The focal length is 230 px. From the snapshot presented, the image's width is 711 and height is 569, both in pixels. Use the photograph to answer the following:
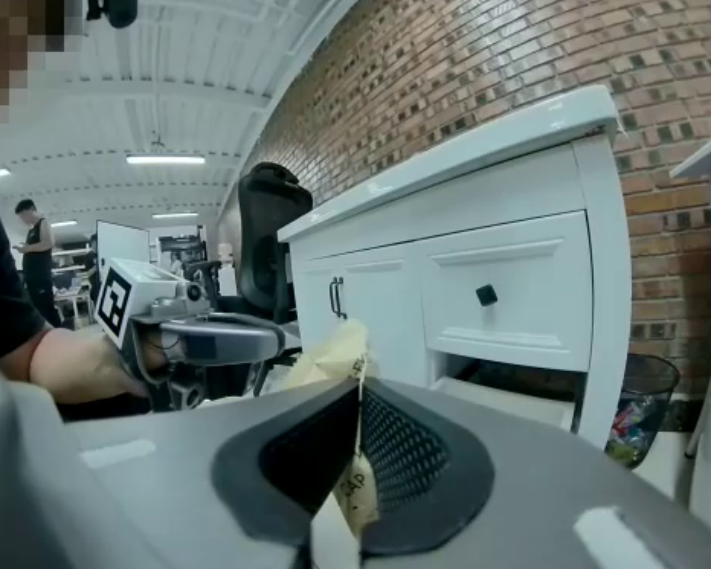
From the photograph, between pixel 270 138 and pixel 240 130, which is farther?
pixel 240 130

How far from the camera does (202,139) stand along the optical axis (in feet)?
9.250

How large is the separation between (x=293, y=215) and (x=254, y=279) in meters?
0.393

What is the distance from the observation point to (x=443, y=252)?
390mm

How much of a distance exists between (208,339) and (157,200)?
5.605 m

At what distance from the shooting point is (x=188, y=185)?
3.702 meters

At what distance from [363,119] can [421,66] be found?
0.424 metres

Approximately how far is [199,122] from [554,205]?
395.6 cm

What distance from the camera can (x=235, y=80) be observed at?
187.4 centimetres

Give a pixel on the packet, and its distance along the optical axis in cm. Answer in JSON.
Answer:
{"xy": [331, 357], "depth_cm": 11.9}

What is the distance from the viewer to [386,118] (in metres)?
0.944

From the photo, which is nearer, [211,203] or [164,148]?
[164,148]

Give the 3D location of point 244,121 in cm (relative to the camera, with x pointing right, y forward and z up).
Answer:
(-158.9, 262.0, 228.5)

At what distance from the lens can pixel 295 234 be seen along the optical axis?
2.597 ft

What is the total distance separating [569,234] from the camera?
8.72 inches

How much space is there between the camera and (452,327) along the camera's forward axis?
1.322ft

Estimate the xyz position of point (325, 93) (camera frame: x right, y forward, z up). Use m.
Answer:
(-0.217, 1.300, 1.330)

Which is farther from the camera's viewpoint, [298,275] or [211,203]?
[211,203]
